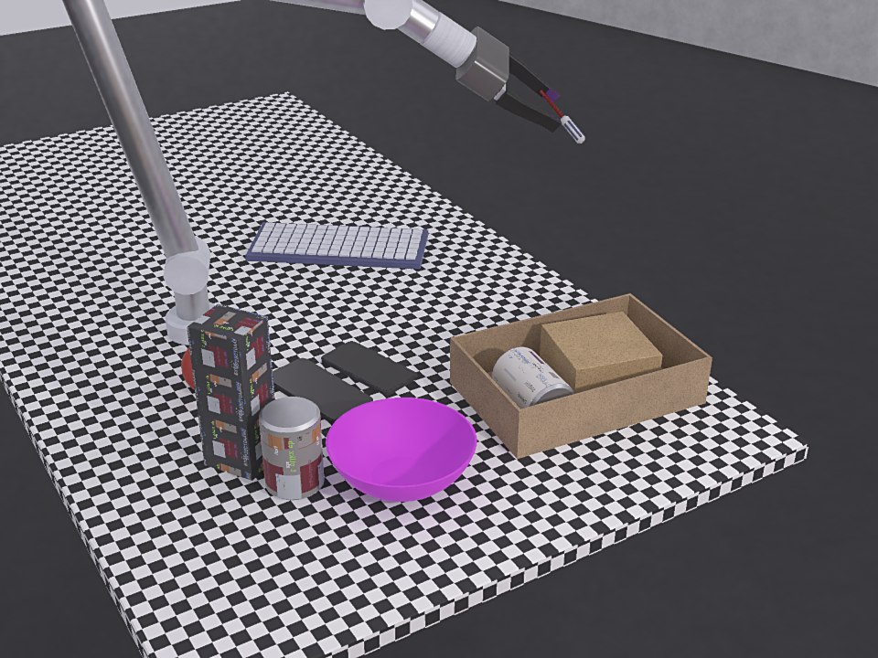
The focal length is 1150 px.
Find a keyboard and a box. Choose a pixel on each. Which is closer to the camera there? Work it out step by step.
Keyboard: at (338, 245), depth ≈ 198.6 cm
Box: at (597, 351), depth ≈ 157.6 cm
Comparison: 157.6 < 198.6
Closer: box
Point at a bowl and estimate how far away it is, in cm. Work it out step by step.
Position in the image: (401, 448)
Edge pixels: (326, 449), (475, 449)
Size in pixels = 475 - 326 = 149 px
Real size ≈ 18.5 cm
Depth = focal length * real size / size in pixels = 1150 * 18.5 / 149 = 142.8 cm
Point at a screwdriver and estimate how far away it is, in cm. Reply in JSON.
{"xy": [566, 122], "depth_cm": 165.3}
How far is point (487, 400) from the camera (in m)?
1.538
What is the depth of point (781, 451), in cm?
151.0
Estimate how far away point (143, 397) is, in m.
1.614
